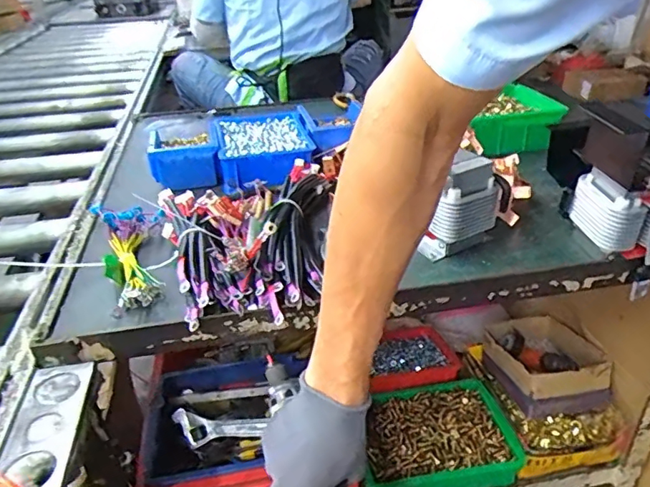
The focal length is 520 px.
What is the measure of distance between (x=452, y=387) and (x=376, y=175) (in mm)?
651

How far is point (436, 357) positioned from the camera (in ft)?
3.157

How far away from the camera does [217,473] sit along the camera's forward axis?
2.250 ft

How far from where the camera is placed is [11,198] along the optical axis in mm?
869

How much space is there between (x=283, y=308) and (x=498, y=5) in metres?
0.364

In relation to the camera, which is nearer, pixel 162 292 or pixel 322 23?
pixel 162 292

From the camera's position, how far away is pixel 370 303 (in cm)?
41.3

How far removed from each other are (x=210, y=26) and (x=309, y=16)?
301mm

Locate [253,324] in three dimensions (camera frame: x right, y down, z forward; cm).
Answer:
(-7.5, 8.4, 54.8)

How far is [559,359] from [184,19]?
235.4cm

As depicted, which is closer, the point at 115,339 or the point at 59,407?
the point at 59,407

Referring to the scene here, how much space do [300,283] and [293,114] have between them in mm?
477

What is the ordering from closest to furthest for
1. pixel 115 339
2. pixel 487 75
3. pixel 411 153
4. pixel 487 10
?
pixel 487 10
pixel 487 75
pixel 411 153
pixel 115 339

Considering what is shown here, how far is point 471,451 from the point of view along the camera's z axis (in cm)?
79.3

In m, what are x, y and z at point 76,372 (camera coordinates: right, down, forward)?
(-0.242, 0.125, 0.509)

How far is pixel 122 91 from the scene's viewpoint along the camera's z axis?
1462 millimetres

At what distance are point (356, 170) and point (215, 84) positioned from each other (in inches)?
58.24

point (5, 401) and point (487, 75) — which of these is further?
point (5, 401)

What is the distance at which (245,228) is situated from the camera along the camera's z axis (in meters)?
0.668

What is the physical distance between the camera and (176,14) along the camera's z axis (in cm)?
252.5

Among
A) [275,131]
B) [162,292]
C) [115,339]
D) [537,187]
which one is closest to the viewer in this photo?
[115,339]

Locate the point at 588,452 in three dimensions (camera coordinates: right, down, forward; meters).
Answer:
(0.415, 0.330, 0.822)

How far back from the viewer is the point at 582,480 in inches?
32.43
